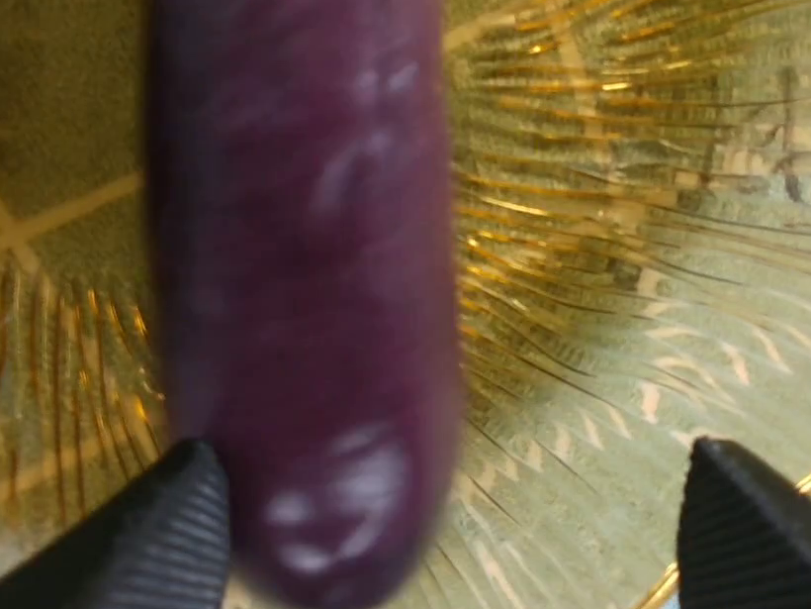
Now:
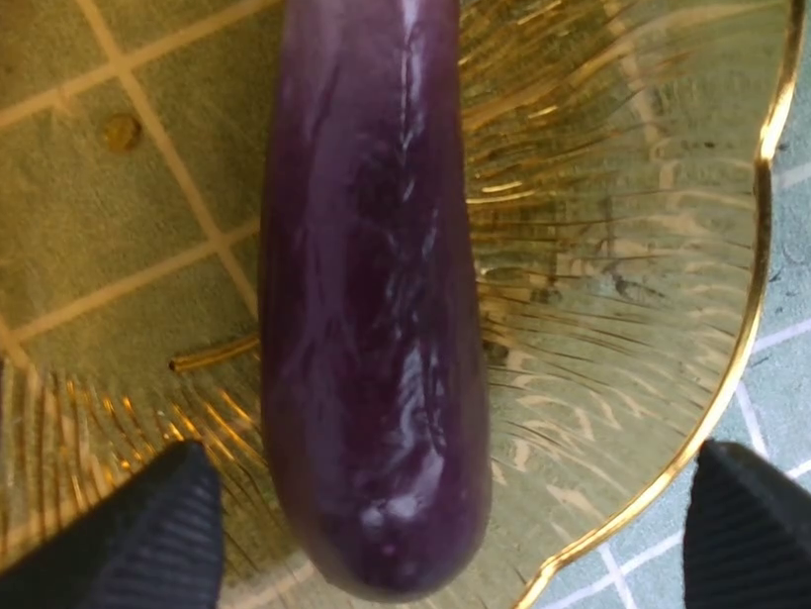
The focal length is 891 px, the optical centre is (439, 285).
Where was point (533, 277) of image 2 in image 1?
[681, 176]
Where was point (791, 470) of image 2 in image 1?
out of view
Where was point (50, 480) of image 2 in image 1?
[69, 414]
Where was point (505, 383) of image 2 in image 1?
[633, 313]
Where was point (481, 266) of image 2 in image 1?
[613, 161]
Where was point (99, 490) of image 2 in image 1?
[128, 427]
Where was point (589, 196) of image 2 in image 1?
[766, 67]
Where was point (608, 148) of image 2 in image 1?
[798, 0]
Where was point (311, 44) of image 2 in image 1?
out of view
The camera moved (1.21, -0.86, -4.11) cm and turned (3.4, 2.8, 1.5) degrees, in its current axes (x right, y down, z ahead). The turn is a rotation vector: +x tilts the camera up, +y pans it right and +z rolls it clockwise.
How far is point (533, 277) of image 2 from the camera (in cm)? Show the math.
In image 1: (681, 176)
Lens distortion: small
Corrected for the turn = (681, 176) rotated by (-3.4, -2.8, -1.5) degrees = (631, 225)
Parallax in x = 631 - 533 = 98 px
Pixels from centre = 631 - 439 = 192 px
Depth = (focal length * move right - pixels from centre * move ahead) / parallax = (891 * 1.21 - 192 * (-4.11)) / 98 = (1078.11 - (-789.12)) / 98 = 1867.23 / 98 = 19.1 cm
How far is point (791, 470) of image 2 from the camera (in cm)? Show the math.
In image 1: out of view, so can't triangulate
Depth by eye: about 22.8 cm
